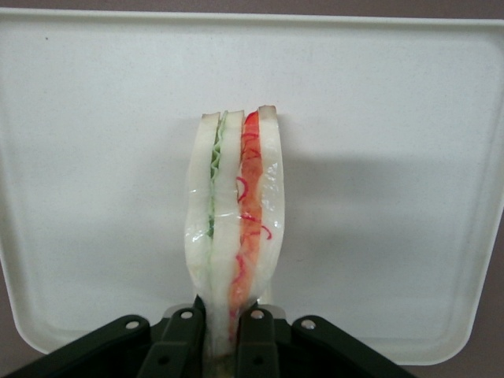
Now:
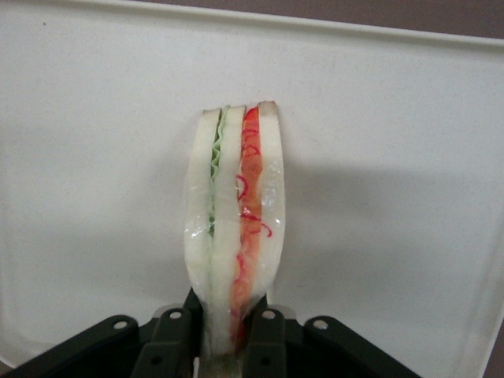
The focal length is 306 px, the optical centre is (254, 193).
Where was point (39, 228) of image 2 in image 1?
[57, 225]
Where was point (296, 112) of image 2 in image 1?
[281, 100]
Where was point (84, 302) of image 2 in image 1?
[102, 290]
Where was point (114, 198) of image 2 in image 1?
[122, 192]
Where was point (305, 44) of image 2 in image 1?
[283, 37]
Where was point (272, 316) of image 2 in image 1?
on the gripper
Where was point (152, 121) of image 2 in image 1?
[150, 119]
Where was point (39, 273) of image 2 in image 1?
[60, 266]
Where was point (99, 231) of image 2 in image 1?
[111, 224]
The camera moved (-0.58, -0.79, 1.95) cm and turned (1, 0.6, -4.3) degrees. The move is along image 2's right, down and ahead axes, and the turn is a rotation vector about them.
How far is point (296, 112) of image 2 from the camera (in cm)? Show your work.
Same point in image 1: (281, 100)
Lens distortion: small
With the camera's turn undone = (281, 100) rotated by (-1, -0.6, 4.3) degrees = (284, 108)
Disparity in x = 284 - 296 = -12 px
Pixels from centre = 284 - 254 = 30 px
Depth = (focal length * move right - pixels from centre * move ahead) / disparity = (306 * (-0.58) - 30 * 1.95) / (-12) = (-177.48 - 58.5) / (-12) = -235.98 / (-12) = 19.7 cm
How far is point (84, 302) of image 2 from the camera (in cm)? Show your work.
Same point in image 1: (102, 290)
Lens distortion: small
With the camera's turn undone = (102, 290) rotated by (-1, -0.6, 4.3) degrees = (90, 284)
Disparity in y = 284 - 302 = -18 px
Pixels from centre = 284 - 193 = 91 px
Depth = (focal length * move down - pixels from centre * move ahead) / disparity = (306 * (-0.79) - 91 * 1.95) / (-18) = (-241.74 - 177.45) / (-18) = -419.19 / (-18) = 23.3 cm
